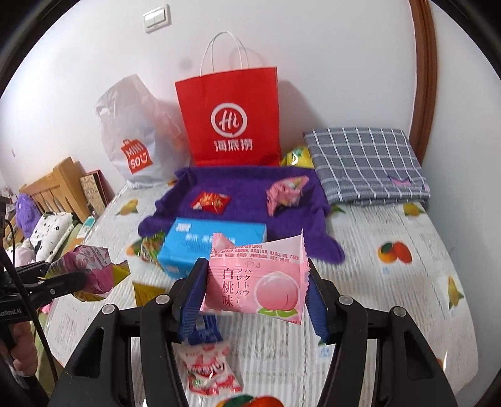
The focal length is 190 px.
(1) Under the convention that brightness falls off with distance from the lens in a depth image, which object shows up more brightly, the small red packet at (x=213, y=202) or the pink peach-flavour packet at (x=263, y=279)?
Solution: The pink peach-flavour packet
(2) Moving straight at a fixed speed, which of the small red packet at (x=213, y=202) or the pink peach-flavour packet at (x=263, y=279) would take the camera more seconds to touch?
Solution: The small red packet
